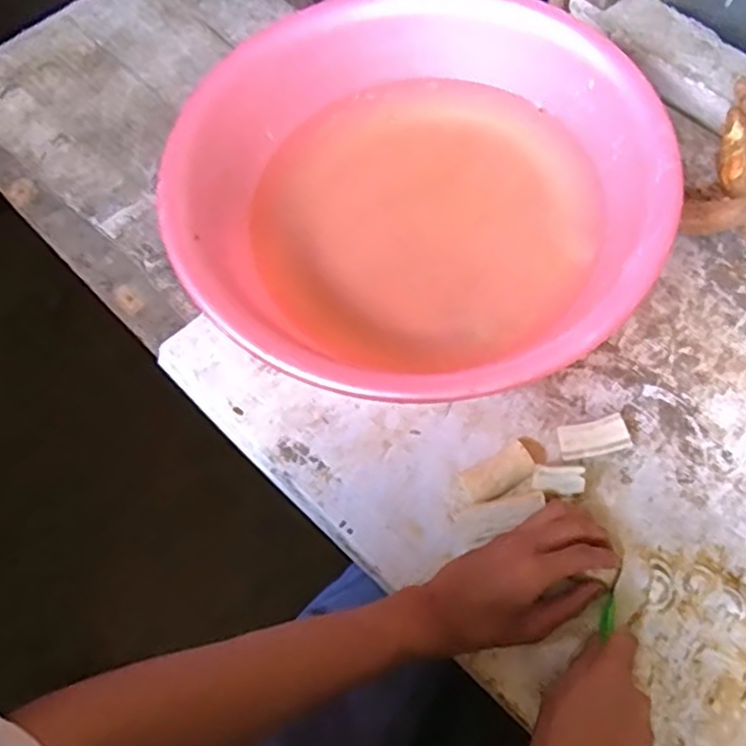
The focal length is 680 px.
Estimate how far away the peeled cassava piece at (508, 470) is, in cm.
55.4
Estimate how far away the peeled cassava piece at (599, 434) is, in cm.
56.5
